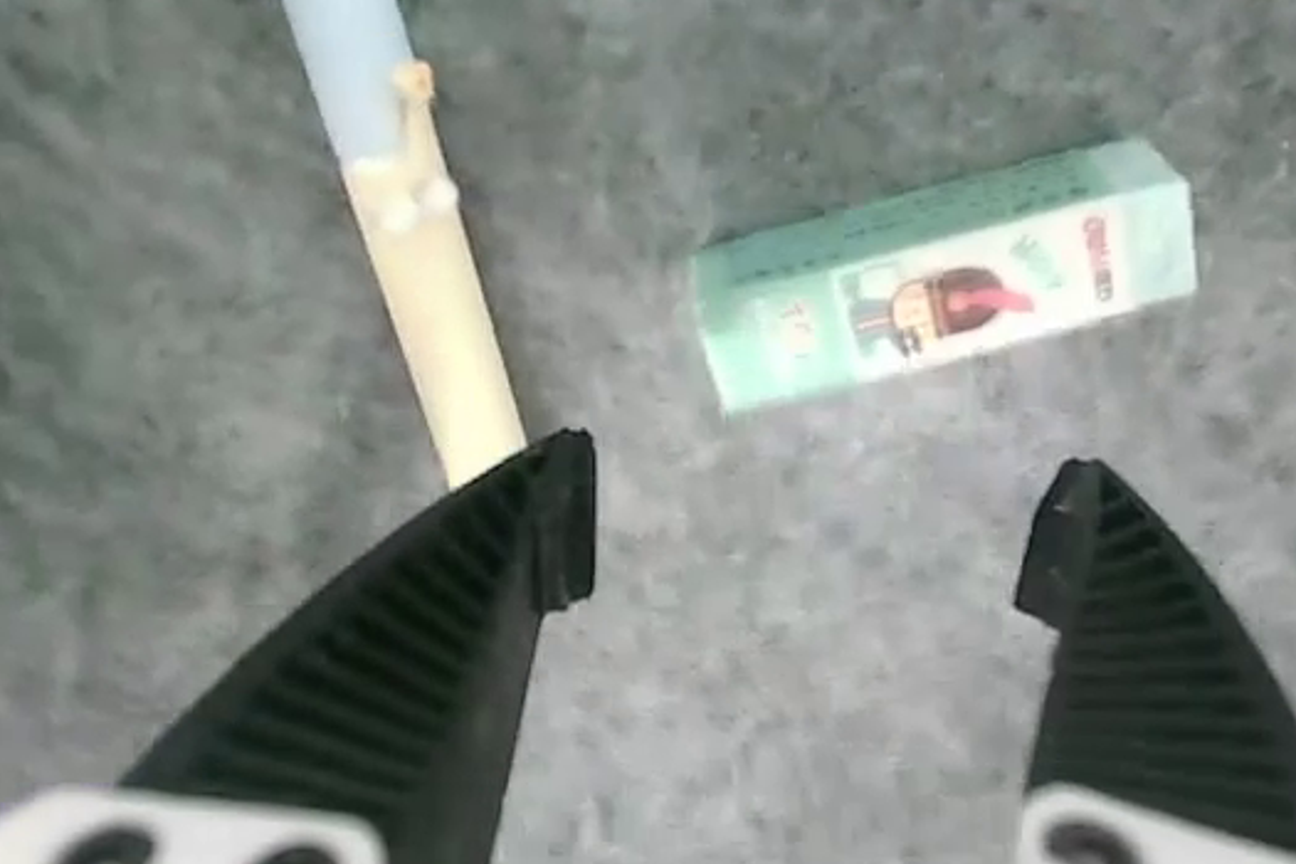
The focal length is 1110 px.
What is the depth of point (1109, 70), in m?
0.137
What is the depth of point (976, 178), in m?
0.143
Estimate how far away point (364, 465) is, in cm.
16.4
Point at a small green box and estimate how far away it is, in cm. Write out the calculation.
Location: (1047, 245)
Endpoints: (701, 338), (1190, 208)
Size in the image = sqrt((1190 - 701)^2 + (338 - 208)^2) = 506 px
Actual size: about 6.2 cm
Distance = focal length * actual size / size in the image = 1110 * 6.2 / 506 = 13.6 cm
